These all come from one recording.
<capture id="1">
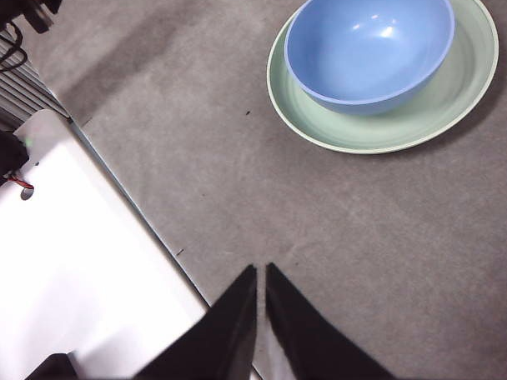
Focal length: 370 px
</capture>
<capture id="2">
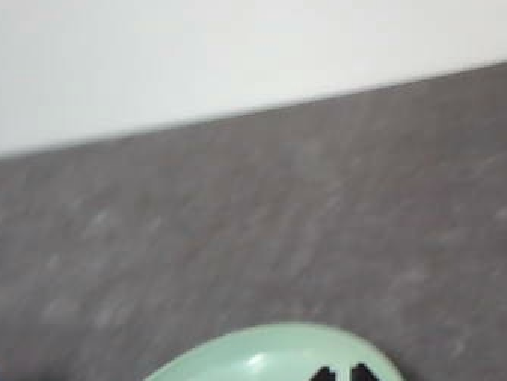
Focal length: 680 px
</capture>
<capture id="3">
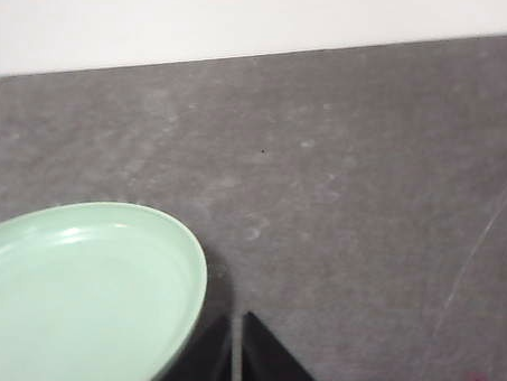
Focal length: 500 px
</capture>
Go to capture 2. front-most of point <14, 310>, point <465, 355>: point <465, 355>
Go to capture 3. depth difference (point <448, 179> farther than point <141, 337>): 0.106m
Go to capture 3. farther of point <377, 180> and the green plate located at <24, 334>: point <377, 180>
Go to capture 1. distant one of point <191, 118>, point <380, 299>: point <191, 118>
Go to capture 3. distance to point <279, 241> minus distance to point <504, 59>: -0.234m
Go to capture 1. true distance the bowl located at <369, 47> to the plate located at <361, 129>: 0.086m
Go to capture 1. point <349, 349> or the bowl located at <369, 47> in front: point <349, 349>
